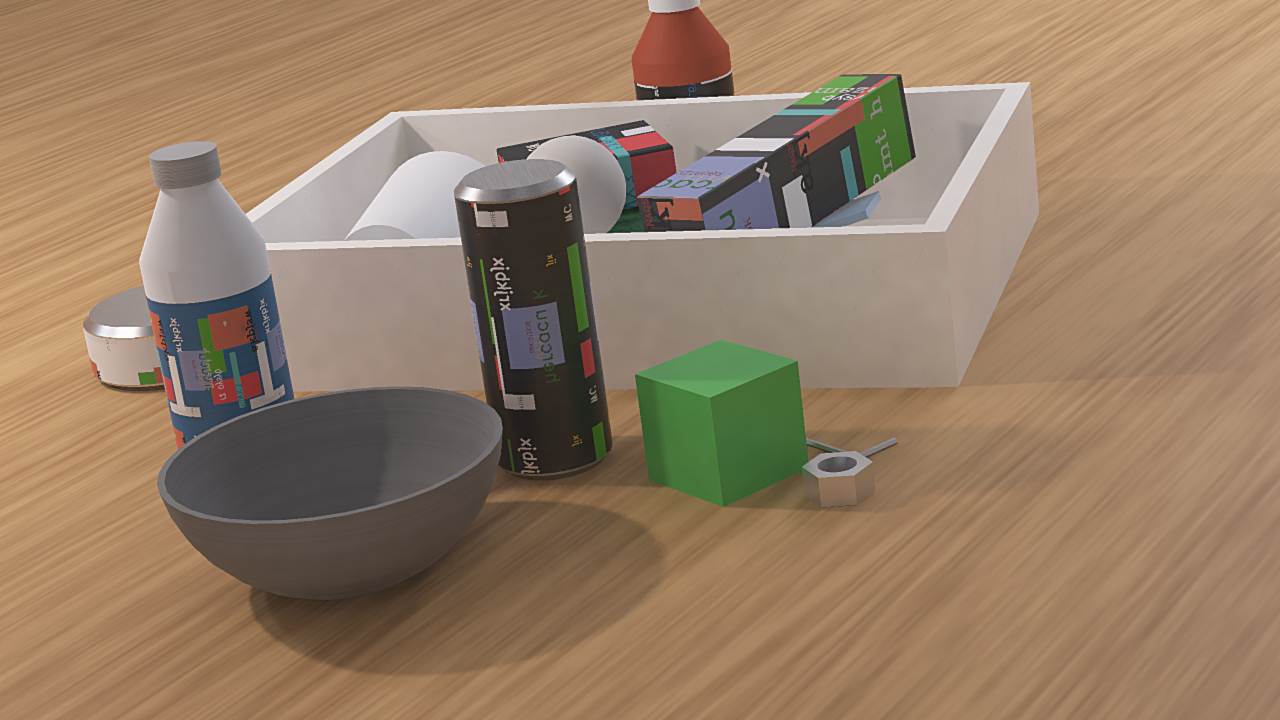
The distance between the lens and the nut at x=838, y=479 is 978 mm.
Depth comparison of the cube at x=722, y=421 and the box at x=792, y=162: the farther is the box.
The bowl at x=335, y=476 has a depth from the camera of 1029 mm.
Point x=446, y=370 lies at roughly 1168 mm from the camera.
